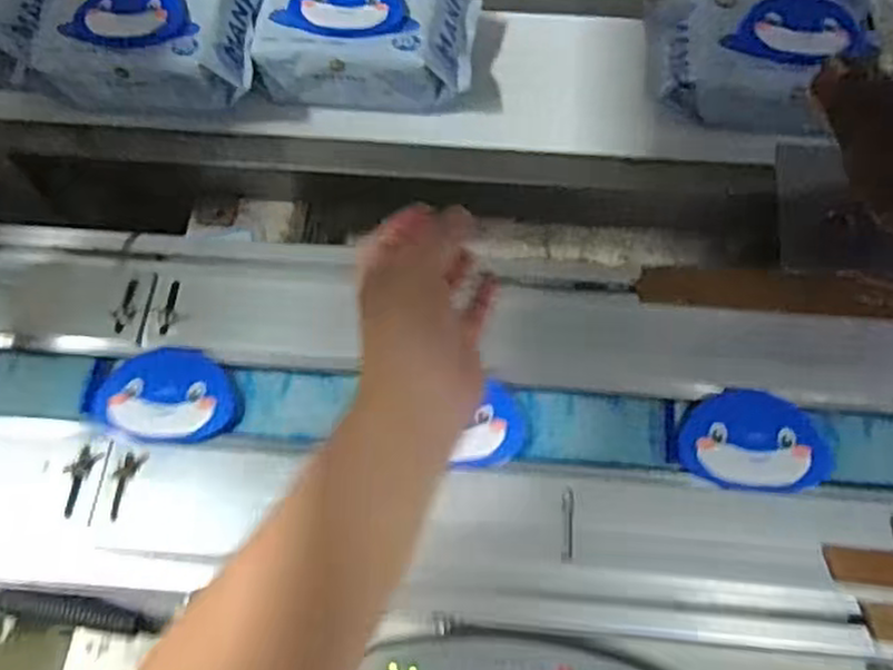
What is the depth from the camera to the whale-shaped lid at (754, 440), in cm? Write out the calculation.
Edge pixels: (675, 441), (832, 451)
Actual size parallel to the image plane ≈ 10.4 cm
Size in pixels = √((832 − 675)² + (451 − 441)²) = 157 px
Focal length ≈ 800 px
Depth = focal length × actual size ÷ size in pixels = 800 × 10.4 ÷ 157 = 53.0 cm
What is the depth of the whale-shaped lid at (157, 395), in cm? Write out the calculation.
Edge pixels: (91, 404), (243, 405)
Actual size parallel to the image plane ≈ 10.6 cm
Size in pixels = √((243 − 91)² + (405 − 404)²) = 152 px
Depth = focal length × actual size ÷ size in pixels = 800 × 10.6 ÷ 152 = 55.8 cm
